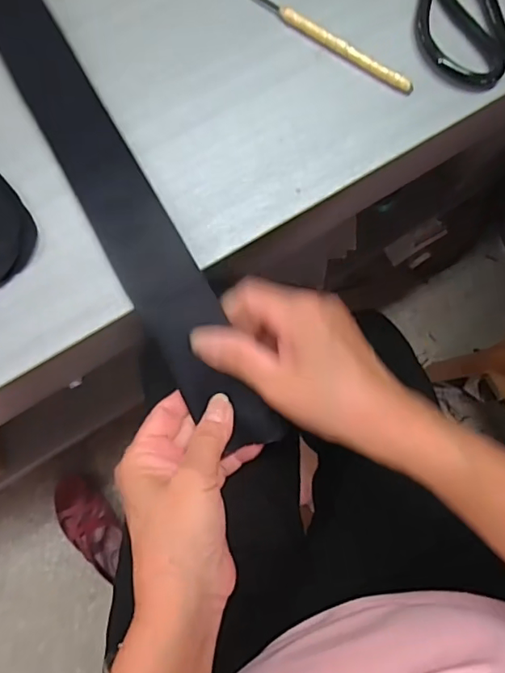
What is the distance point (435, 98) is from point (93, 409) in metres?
0.677

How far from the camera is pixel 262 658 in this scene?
354 mm

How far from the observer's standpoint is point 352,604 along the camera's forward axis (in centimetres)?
40.6

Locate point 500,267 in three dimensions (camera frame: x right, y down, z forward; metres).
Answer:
(0.533, -0.149, 1.141)

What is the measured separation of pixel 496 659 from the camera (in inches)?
12.63

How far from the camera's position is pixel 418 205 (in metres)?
0.960

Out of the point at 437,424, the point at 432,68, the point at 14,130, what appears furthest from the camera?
the point at 432,68

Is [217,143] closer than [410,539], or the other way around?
[217,143]

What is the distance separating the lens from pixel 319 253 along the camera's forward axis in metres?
0.902

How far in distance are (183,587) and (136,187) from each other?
0.818 feet

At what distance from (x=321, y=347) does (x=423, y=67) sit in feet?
0.823

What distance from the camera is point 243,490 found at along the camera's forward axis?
1.233ft

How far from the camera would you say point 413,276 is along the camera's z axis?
1150mm

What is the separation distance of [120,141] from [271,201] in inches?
4.43

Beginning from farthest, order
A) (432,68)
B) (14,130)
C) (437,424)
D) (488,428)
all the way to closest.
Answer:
(488,428) > (432,68) > (14,130) > (437,424)

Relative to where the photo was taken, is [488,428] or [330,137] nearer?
[330,137]

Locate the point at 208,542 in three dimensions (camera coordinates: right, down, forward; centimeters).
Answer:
(-2.3, 11.1, 28.5)

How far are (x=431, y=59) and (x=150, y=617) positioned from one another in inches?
16.70

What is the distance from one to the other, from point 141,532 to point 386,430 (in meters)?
0.147

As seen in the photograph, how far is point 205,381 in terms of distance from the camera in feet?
1.118

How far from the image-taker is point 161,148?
1.203ft

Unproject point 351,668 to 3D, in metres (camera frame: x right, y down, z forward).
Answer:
(0.060, 0.201, 0.324)
